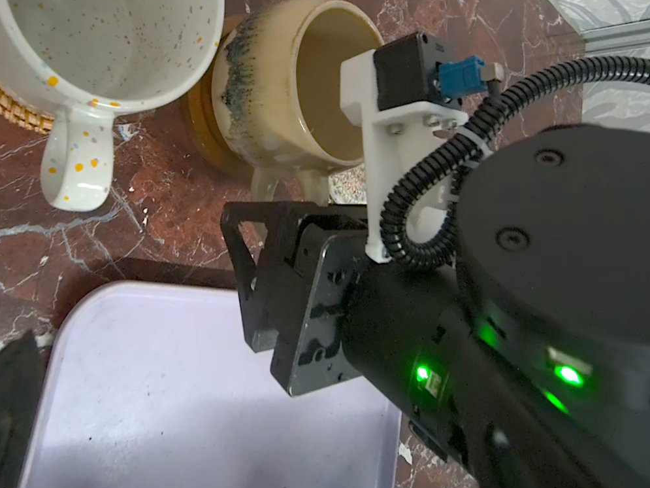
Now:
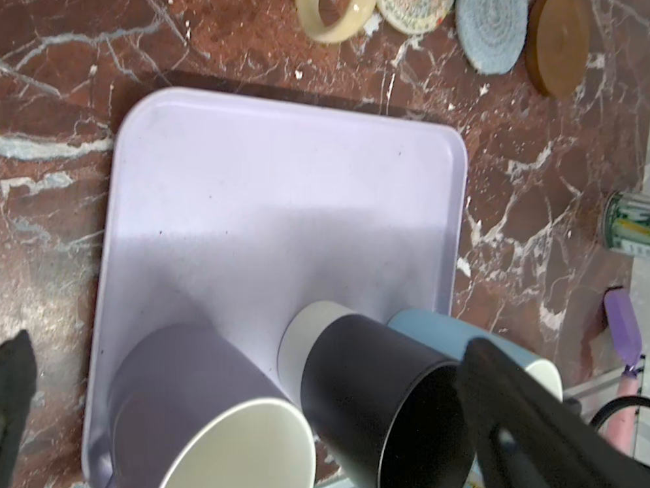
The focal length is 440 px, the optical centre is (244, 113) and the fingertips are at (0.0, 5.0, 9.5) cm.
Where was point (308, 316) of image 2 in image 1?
out of view
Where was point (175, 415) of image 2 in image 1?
out of view
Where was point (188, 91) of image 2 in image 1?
[138, 284]
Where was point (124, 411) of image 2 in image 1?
out of view
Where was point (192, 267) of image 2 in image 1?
[120, 477]
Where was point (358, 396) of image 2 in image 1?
out of view
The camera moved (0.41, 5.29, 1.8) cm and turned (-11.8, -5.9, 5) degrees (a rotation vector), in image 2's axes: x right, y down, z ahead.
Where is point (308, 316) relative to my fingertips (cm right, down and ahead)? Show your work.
In image 1: out of view, so can't triangulate
Depth by eye ≈ 30.7 cm
Right of the camera ≈ 4.4 cm
Down from the camera ≈ 13.3 cm
From the fingertips = (right, down, depth) - fingertips = (4.4, 13.3, 30.7) - (0.0, 5.0, 9.5) = (4.4, 8.3, 21.2) cm
Between the fingers? no
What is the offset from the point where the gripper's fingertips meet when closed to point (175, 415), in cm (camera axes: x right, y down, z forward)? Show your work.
In image 1: out of view, so can't triangulate
Depth by eye ≈ 19.5 cm
Right of the camera ≈ -3.1 cm
Down from the camera ≈ 12.5 cm
From the fingertips = (right, down, depth) - fingertips = (-3.1, 12.5, 19.5) - (0.0, 5.0, 9.5) = (-3.1, 7.5, 10.0) cm
Between the fingers? no
